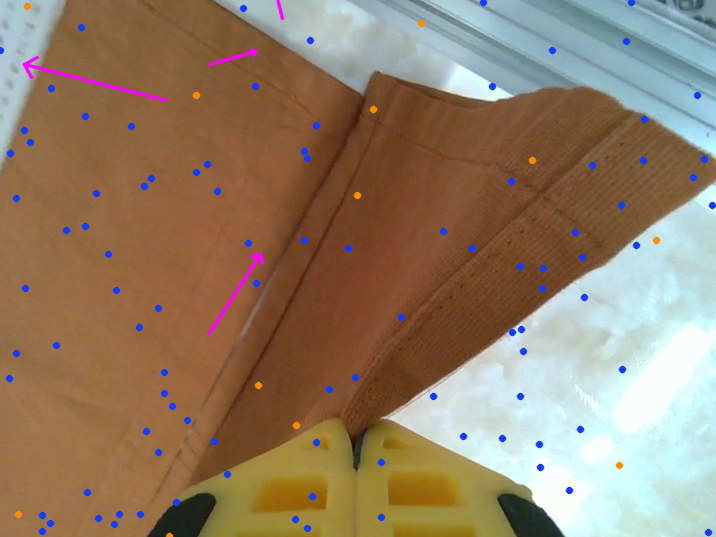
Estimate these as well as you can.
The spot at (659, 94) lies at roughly 18.4 centimetres from the camera.
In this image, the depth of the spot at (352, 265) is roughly 21.9 centimetres.
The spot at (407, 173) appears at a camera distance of 20.3 centimetres.
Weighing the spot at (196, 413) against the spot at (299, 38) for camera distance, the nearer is the spot at (299, 38).
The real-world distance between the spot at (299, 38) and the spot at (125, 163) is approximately 12.1 centimetres.
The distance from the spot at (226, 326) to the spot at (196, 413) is 6.0 centimetres.
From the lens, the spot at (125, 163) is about 25.3 centimetres away.
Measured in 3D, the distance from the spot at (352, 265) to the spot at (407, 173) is 5.0 centimetres.
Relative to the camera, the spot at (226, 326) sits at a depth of 25.0 centimetres.
